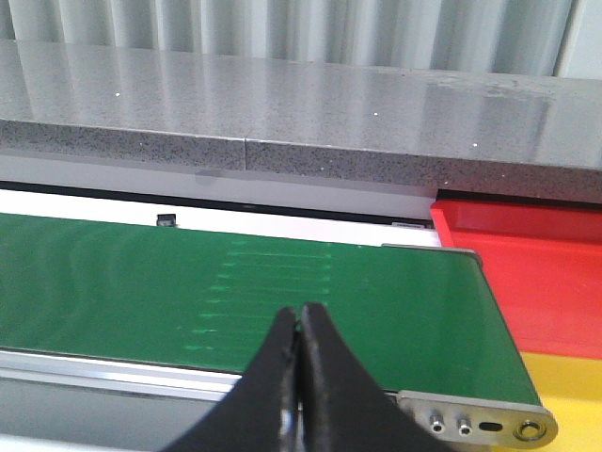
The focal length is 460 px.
Camera distance of point (152, 282)?

about 32.0 centimeters

Would point (170, 420) be farther from the viewpoint than point (569, 325)? True or false?

false

Depth estimate for point (366, 296), please.

about 31.6 centimeters

How far is point (316, 308) from me, looking through this camera?

about 11.2 centimeters

Not the pixel distance, the real one: how far is point (170, 420) from point (366, 296)?

about 14.3 centimeters

How far away does point (285, 327) sit from the point where this was shot?

about 9.9 centimeters

Tell me how far into the scene point (527, 384) sits, measured from the camera.

about 25.1 centimeters

